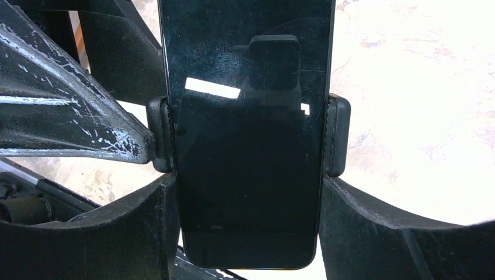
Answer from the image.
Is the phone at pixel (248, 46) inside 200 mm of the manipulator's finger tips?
Yes
